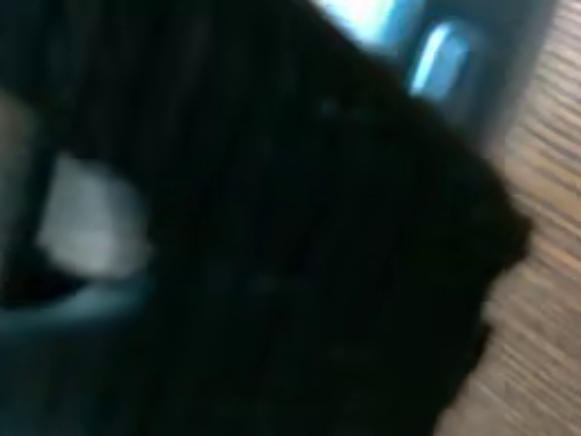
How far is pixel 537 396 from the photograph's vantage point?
160mm

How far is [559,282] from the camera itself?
0.164 metres

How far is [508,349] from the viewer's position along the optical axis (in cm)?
16.5

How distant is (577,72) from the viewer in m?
0.173

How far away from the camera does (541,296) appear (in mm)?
164

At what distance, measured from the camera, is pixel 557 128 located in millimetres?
172

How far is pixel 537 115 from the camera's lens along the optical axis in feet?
0.571

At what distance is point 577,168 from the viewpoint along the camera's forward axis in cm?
16.8

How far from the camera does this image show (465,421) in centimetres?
16.5
